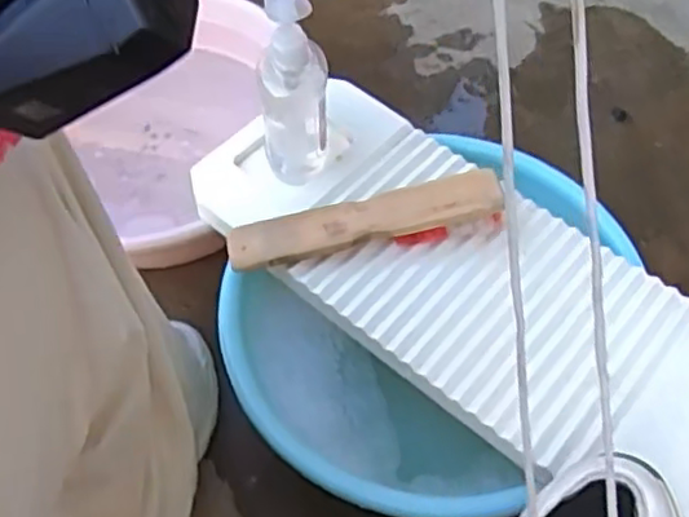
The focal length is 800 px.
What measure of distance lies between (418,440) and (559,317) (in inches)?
5.65

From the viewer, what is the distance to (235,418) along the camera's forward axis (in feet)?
2.325

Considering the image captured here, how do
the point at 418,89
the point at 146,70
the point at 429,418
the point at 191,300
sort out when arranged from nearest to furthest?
the point at 146,70, the point at 429,418, the point at 191,300, the point at 418,89

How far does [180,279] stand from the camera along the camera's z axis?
79.0 centimetres

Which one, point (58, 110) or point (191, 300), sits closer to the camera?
point (58, 110)

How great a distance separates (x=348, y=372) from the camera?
645 millimetres

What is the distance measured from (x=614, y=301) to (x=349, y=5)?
0.578 meters

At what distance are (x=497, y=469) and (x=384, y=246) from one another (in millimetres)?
190

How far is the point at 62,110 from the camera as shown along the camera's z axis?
0.742ft

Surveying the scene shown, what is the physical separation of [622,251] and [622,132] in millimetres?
304

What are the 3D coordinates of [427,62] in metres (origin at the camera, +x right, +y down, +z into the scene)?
(0.100, -0.236, 0.949)

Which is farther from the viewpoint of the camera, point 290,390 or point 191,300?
point 191,300

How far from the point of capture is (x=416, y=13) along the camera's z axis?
39.65 inches

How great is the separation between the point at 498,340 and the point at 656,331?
0.118 metres

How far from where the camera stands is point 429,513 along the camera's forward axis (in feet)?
1.799

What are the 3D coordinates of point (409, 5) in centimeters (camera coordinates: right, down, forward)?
(8.3, -32.4, 100.8)

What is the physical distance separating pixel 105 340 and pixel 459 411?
262mm

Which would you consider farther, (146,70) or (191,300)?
(191,300)

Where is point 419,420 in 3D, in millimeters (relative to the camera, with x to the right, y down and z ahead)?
(59, 127, 635)

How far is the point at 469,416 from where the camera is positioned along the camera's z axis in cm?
55.7

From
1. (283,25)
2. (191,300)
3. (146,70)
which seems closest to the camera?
(146,70)

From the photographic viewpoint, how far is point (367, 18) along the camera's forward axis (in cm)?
100.2

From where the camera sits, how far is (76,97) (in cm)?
21.8
